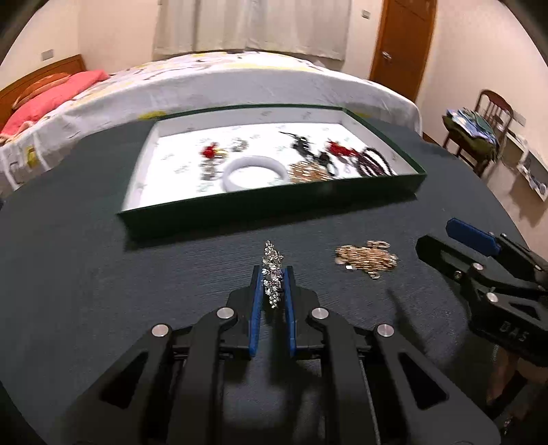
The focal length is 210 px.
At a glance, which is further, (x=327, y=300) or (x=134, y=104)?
(x=134, y=104)

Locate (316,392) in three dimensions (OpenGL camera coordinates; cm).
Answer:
(2.6, -10.1, -9.2)

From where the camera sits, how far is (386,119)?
53.8 cm

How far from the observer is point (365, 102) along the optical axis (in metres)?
0.495

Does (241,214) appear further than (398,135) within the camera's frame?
No

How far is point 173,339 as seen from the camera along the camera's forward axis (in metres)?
0.063

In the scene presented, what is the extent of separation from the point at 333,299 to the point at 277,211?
0.084 meters

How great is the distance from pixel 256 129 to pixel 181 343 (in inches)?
11.92

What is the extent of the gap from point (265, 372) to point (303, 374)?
0.074 ft

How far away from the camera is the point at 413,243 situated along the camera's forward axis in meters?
0.176

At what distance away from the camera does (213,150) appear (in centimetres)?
22.3

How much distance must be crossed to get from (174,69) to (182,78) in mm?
317

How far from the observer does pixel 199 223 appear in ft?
0.522

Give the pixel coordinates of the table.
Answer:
[102, 273]

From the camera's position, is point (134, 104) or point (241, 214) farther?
point (134, 104)

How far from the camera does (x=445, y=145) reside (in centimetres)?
118.3

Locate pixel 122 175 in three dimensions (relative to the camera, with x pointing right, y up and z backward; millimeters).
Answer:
(-191, 58, -212)

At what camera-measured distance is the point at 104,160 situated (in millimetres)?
236
